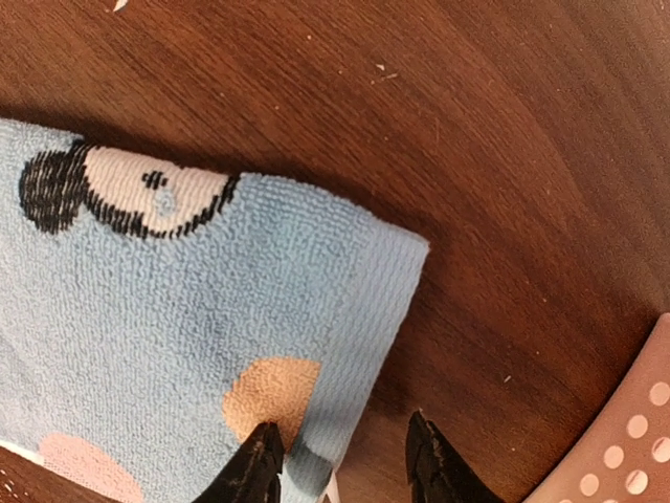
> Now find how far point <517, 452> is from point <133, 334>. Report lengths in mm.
about 139mm
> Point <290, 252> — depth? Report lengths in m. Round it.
about 0.08m
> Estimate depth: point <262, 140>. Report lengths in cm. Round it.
about 8cm
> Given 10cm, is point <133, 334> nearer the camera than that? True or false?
true
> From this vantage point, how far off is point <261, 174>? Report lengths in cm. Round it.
about 8cm
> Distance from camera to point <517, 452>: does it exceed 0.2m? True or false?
false
